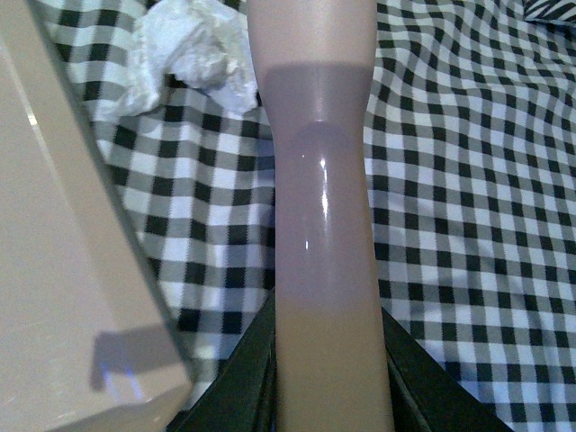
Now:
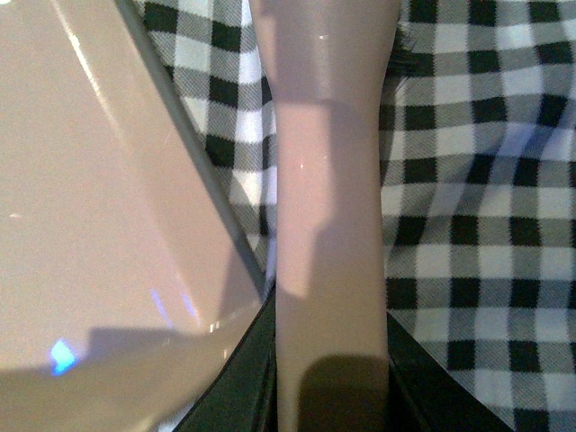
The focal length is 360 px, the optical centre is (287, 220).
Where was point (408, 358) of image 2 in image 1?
on the gripper
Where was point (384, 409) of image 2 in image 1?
on the gripper
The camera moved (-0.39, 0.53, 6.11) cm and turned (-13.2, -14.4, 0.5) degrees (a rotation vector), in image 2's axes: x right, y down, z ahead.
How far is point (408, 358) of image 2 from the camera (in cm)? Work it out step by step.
In image 1: it moves with the camera, so can't triangulate
Depth by eye ~ 7.2 cm
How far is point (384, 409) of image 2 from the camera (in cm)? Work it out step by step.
In image 1: it moves with the camera, so can't triangulate
Depth by eye ~ 6.9 cm
